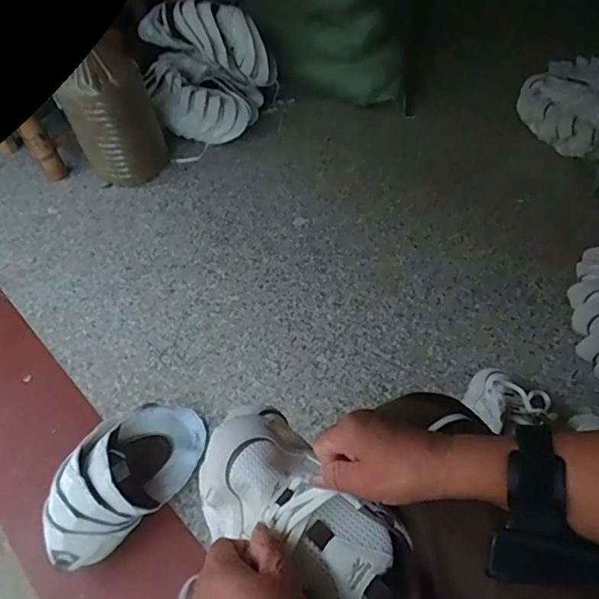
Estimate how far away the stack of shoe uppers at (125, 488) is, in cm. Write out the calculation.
Edge pixels: (46, 554), (200, 416)
Physical span: about 33.6 cm
Span in the image = sqrt((200 - 46)^2 + (554 - 416)^2) = 207 px
Focal length: about 510 px
Depth = focal length * physical span / span in the image = 510 * 33.6 / 207 = 82.8 cm
